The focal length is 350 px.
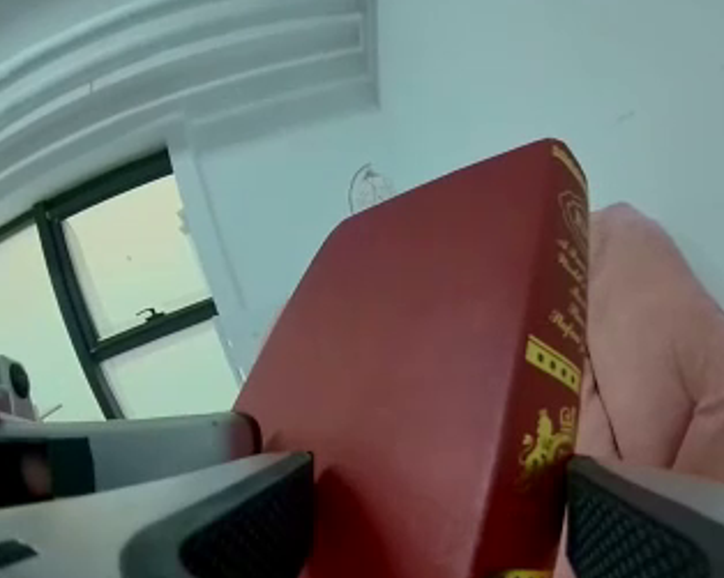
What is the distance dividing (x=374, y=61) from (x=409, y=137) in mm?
454

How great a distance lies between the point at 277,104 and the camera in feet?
5.191

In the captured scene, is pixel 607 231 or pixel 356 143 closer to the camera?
pixel 607 231

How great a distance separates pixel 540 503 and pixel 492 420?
23mm

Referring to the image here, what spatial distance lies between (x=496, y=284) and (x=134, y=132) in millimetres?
1915

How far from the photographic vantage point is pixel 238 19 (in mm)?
1239

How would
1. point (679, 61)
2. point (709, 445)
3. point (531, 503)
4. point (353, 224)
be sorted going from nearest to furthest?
point (531, 503) < point (353, 224) < point (709, 445) < point (679, 61)

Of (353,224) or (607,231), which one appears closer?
(353,224)

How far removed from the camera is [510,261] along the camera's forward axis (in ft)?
0.309

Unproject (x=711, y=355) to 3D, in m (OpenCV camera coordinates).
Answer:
(0.355, 0.071, 0.245)

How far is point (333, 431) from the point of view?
10.5 centimetres

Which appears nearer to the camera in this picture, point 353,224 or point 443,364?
point 443,364

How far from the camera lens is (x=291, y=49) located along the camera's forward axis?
1534 millimetres

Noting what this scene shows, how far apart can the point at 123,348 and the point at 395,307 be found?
2125 mm

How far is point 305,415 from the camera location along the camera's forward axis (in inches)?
4.66

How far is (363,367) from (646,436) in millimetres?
400

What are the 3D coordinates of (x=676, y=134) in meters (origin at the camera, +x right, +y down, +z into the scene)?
(0.451, -0.237, 0.359)

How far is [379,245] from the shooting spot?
0.471 feet

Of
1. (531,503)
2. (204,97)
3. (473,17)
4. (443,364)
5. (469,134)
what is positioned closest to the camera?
(531,503)

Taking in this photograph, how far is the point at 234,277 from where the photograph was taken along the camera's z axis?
1593mm

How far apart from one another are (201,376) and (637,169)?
6.582 ft

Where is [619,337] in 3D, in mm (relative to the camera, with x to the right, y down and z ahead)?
(311, 60, 351)

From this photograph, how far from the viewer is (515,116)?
0.720m
